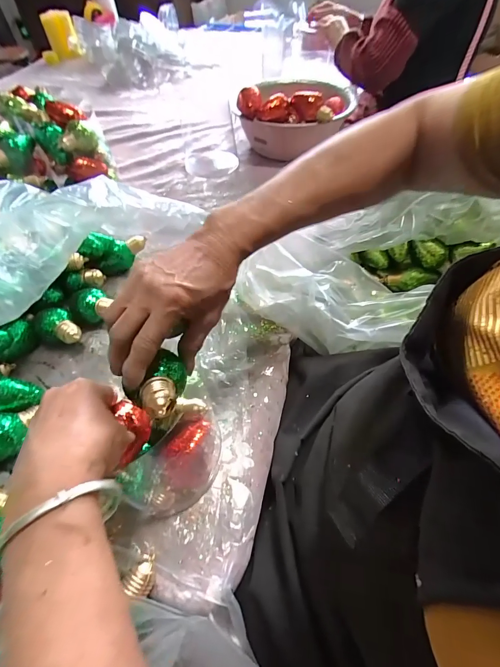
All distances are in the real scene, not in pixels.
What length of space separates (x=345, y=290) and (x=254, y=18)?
222.3 cm

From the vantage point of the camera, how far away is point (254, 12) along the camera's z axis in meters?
1.890

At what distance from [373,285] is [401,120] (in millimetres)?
268

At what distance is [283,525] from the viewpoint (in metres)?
0.308

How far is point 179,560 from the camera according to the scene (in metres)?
0.326

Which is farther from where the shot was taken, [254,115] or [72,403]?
[254,115]

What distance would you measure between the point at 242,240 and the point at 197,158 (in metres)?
0.652

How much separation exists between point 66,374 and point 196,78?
3.947ft

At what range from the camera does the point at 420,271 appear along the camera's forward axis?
2.098 feet

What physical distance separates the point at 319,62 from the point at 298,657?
164.5 cm

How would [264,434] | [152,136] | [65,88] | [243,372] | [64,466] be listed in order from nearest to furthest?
[64,466], [264,434], [243,372], [152,136], [65,88]

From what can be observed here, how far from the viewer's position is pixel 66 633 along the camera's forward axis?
0.460 ft

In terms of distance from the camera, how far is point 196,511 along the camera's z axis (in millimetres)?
350

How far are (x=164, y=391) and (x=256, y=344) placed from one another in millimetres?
237

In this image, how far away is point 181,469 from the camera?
1.202 ft

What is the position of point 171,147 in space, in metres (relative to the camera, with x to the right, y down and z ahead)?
(-0.196, -0.466, 0.840)

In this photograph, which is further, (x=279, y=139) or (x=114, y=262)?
(x=279, y=139)

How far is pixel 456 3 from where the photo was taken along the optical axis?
82.7 cm

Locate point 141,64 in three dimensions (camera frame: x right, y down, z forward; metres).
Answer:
(-0.377, -0.931, 1.160)

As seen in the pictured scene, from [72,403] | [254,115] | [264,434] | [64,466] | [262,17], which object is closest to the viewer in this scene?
[64,466]

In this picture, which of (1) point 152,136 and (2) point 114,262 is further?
(1) point 152,136

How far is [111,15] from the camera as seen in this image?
151.1cm

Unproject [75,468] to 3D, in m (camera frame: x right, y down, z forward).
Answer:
(-0.097, 0.075, 0.185)
